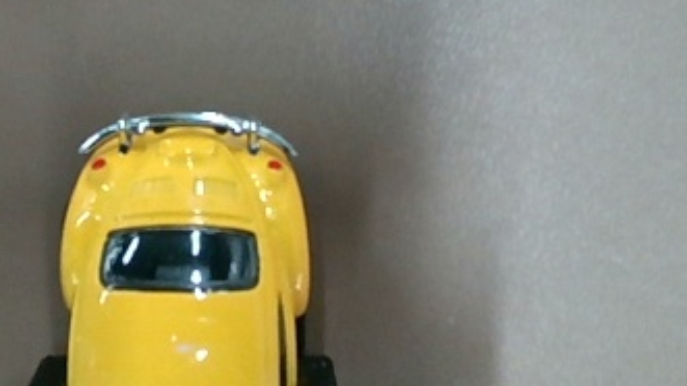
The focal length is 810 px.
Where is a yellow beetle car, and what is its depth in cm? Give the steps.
Location: (183, 231)
Edges: (69, 348), (297, 348)
Size in the image = 297 - 69 = 228 px
Real size ≈ 3.8 cm
Distance from the camera = focal length · real size / size in the image = 810 · 3.8 / 228 = 13.5 cm
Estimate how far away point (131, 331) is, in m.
0.13
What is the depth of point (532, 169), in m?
0.15
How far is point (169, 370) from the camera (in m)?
0.13
